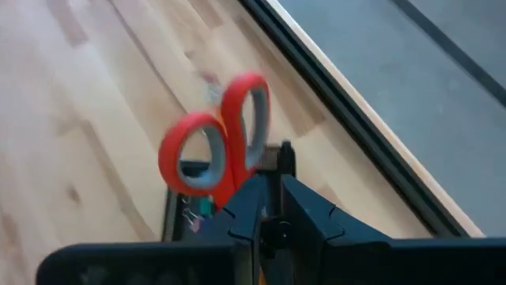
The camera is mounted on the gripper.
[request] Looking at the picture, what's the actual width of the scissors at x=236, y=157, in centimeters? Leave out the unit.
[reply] 6.9
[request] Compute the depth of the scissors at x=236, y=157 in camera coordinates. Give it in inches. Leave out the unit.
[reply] 5.3
